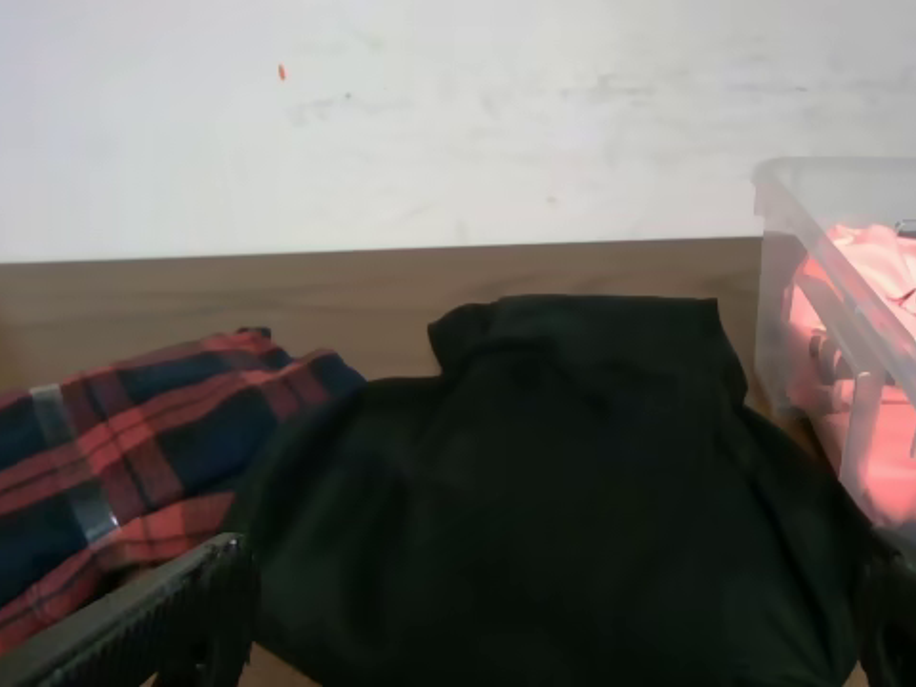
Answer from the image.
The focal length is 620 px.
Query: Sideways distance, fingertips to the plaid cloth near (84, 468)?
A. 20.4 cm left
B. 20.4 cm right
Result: A.
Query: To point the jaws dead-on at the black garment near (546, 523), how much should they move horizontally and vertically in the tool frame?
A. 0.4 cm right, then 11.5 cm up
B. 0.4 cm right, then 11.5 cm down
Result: B.
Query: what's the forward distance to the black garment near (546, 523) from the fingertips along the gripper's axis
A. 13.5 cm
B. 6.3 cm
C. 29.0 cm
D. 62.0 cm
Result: A.
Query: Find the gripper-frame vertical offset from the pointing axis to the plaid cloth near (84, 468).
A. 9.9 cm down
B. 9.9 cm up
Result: A.
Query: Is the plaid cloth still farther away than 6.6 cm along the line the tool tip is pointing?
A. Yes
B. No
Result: A.
